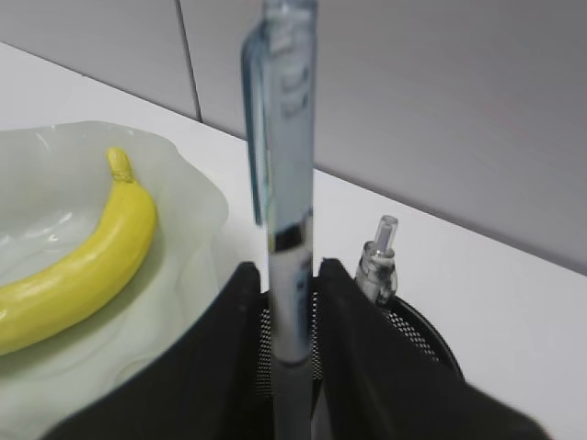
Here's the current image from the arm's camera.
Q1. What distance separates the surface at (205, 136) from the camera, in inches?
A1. It's roughly 14.0 inches from the lens.

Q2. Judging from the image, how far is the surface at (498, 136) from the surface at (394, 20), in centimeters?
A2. Straight line: 8.2 centimeters.

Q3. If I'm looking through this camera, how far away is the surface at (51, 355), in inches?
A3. 9.1 inches, roughly.

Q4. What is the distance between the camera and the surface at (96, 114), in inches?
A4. Estimated at 14.8 inches.

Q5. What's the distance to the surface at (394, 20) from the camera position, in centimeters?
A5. It's roughly 22.5 centimeters from the lens.

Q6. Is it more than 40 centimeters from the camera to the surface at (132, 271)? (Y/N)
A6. N

